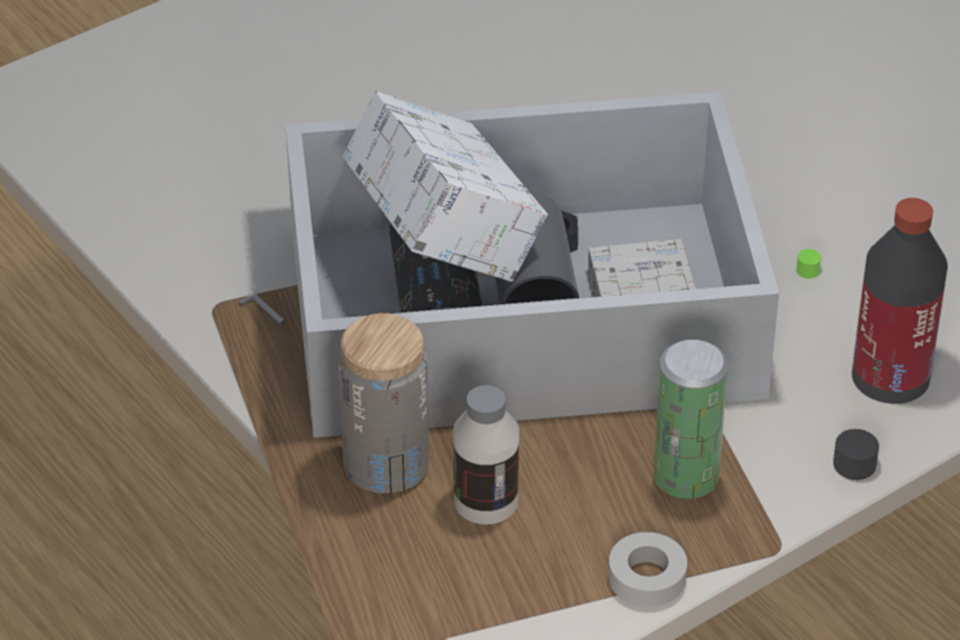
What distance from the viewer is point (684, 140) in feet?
7.939

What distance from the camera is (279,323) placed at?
7.762ft

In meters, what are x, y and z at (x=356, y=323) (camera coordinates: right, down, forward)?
(-0.097, 0.003, 2.157)

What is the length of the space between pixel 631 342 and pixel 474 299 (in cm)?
14.7

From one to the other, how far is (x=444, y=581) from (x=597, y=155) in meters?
0.458

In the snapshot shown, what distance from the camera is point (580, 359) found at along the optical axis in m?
2.241

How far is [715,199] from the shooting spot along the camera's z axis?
240.1cm

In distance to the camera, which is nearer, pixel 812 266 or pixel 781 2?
pixel 812 266

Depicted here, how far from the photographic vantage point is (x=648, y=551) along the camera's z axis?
2.159 metres

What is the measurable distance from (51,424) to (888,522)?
1.013 m

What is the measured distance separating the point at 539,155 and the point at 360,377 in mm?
364

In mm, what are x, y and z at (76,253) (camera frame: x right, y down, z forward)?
(-358, -59, 2447)

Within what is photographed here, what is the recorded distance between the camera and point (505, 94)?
8.510 feet

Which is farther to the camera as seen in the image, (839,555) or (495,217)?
(839,555)

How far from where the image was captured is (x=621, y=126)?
2400mm

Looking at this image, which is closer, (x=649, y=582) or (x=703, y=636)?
(x=649, y=582)

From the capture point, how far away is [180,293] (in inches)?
94.28

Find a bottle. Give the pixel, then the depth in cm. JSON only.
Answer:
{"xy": [900, 308], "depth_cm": 222.1}
